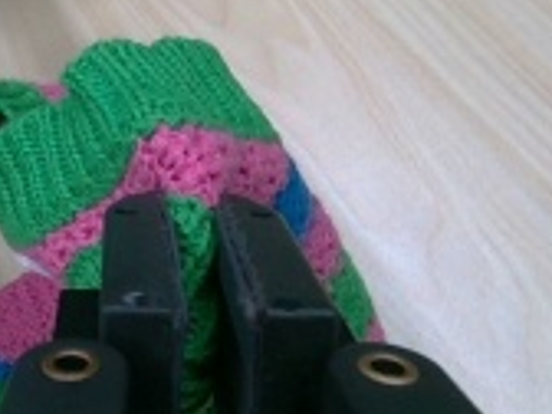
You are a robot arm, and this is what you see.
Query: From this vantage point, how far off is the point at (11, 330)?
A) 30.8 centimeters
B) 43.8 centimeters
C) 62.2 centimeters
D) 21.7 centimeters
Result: D
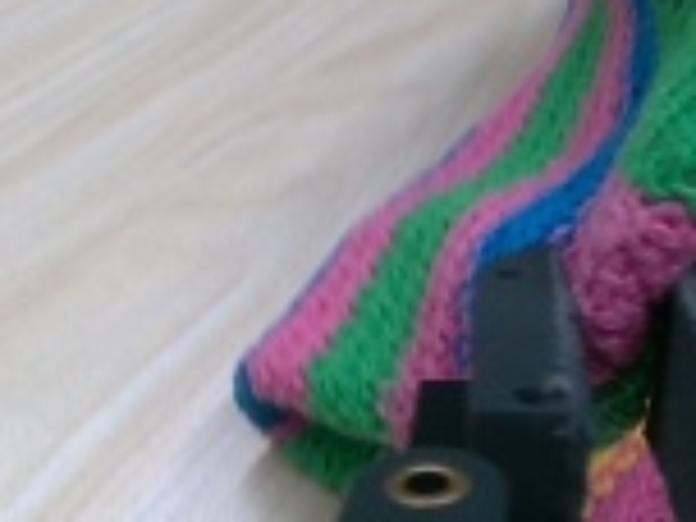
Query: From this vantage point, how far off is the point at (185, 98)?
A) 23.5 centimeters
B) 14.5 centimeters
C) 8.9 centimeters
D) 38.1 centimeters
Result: A
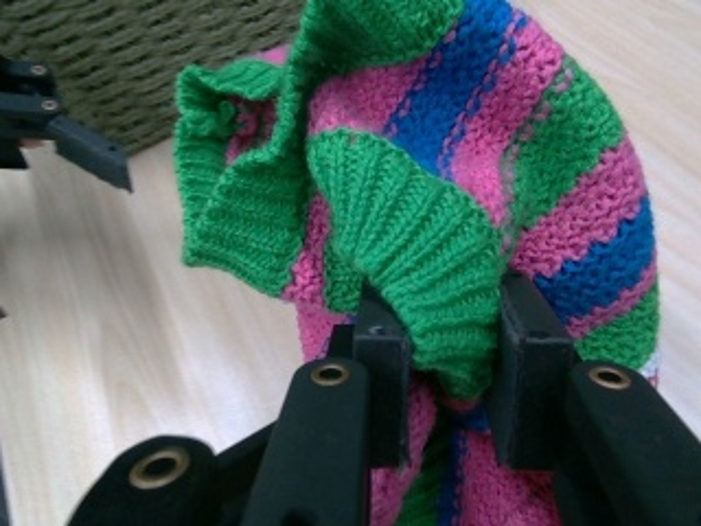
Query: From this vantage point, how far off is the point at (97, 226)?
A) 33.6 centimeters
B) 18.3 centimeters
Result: A
